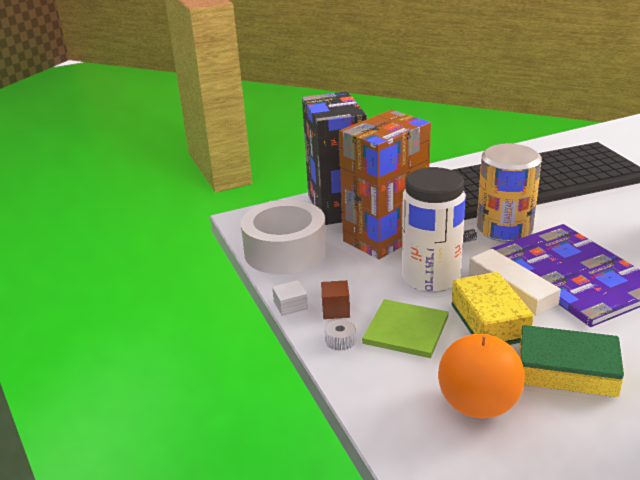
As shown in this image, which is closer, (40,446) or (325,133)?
(325,133)

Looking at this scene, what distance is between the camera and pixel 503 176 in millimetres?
903

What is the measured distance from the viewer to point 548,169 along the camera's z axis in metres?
1.093

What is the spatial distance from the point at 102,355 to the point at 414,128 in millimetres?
1677

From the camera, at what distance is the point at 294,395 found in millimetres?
2080

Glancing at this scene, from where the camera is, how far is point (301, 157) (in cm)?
348.4

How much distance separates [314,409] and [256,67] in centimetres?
285.8

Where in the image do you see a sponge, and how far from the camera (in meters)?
(571, 360), 0.704 meters

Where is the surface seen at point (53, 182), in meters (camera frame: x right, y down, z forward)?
(-1.235, -0.267, 3.380)

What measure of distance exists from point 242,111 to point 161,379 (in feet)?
4.357

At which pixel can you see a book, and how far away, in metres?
(578, 272), 0.866 metres

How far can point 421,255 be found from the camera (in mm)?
835

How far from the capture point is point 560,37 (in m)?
3.560

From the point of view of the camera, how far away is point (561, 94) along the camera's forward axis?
369.1 cm

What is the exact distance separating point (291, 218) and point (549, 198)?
0.369m

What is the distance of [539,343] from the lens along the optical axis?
0.728 metres

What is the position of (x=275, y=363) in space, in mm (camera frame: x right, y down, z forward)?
(-134, 373, 2204)

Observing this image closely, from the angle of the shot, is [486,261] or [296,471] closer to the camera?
[486,261]

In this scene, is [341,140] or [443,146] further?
[443,146]
